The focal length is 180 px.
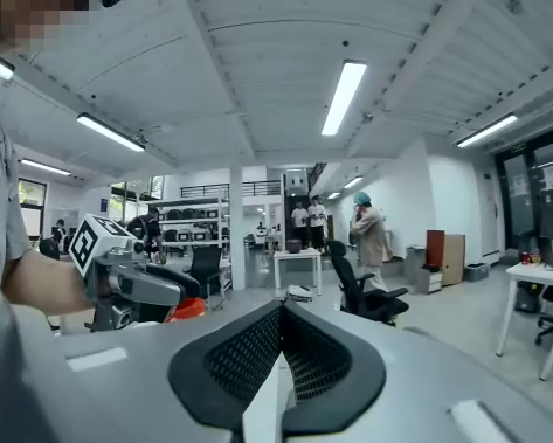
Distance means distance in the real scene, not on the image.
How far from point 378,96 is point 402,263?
3427mm

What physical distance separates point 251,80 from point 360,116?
5.785 ft

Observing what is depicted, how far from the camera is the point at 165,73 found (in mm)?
1409

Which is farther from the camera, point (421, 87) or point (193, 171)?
point (193, 171)

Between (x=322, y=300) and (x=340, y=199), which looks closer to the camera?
(x=322, y=300)

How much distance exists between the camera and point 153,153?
118.88 inches

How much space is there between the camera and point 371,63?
4.429ft

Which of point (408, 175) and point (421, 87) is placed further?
point (408, 175)

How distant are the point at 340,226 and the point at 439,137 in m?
3.396

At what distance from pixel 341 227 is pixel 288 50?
14.829 ft

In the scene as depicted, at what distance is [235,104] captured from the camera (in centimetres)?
203.7

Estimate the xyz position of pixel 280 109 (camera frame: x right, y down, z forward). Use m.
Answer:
(0.037, -1.587, 2.240)

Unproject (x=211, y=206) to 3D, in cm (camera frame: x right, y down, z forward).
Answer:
(-132.4, -30.2, 346.4)

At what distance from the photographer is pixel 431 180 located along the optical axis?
8.266 ft

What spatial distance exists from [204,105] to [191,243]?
2.421 metres

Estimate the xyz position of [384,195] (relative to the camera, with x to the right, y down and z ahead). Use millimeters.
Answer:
(2759, -649, 4066)

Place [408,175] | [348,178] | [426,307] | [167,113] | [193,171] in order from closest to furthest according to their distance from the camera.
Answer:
[426,307]
[167,113]
[408,175]
[193,171]
[348,178]

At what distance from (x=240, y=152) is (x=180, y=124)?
1.503 meters

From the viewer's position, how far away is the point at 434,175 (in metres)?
2.518

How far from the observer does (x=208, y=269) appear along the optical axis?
2413 millimetres

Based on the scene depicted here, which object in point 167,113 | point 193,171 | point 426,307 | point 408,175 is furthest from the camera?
point 193,171

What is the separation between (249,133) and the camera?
116.92 inches

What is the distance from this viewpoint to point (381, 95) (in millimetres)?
1829
